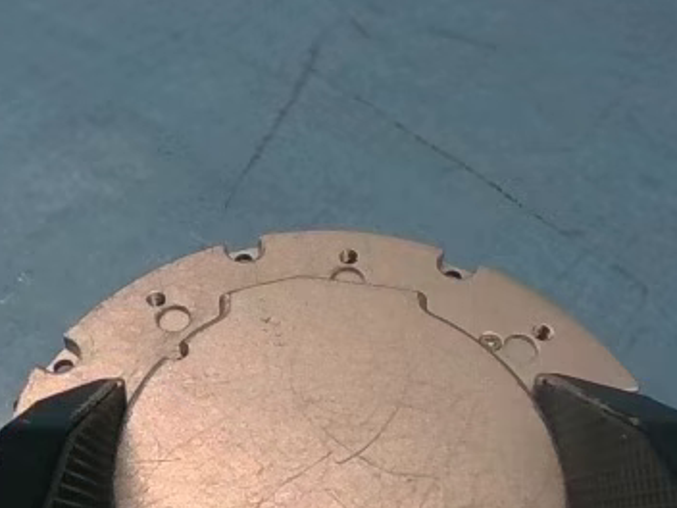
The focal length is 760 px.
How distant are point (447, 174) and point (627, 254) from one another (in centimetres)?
4.8

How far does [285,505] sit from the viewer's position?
8.8 cm

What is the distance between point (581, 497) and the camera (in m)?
0.093

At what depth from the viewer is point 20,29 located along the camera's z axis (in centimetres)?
24.2

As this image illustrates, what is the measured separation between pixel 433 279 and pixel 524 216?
7.8cm

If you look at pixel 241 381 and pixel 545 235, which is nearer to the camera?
pixel 241 381

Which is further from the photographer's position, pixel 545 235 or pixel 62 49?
pixel 62 49

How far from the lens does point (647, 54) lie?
0.787 ft

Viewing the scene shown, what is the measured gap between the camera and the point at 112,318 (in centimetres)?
11.2

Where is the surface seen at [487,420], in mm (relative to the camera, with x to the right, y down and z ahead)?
(19, 22, 100)

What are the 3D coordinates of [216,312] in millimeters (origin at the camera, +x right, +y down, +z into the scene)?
(-18, 9, 114)

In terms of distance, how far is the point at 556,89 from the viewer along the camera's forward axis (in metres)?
0.228

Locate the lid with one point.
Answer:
(335,470)

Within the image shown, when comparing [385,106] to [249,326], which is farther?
[385,106]

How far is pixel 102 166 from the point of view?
0.200 metres

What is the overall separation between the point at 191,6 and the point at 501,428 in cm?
19.8

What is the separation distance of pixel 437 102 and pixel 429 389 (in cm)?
13.7

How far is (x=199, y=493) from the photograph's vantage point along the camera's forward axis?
0.291ft
